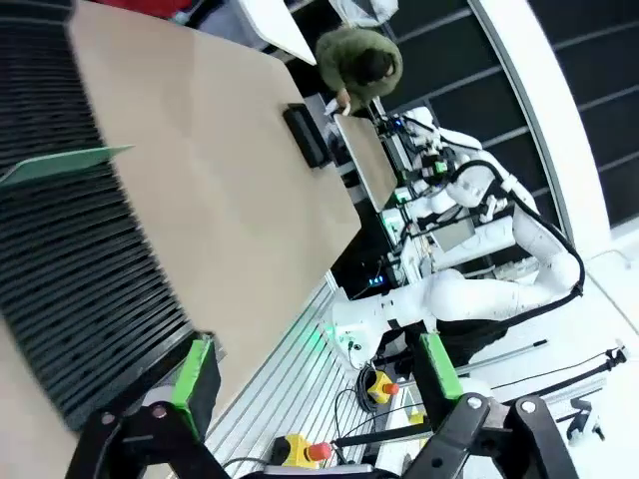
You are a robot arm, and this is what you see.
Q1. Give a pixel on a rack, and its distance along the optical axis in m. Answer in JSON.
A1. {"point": [71, 290], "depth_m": 0.25}

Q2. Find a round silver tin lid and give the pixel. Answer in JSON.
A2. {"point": null}

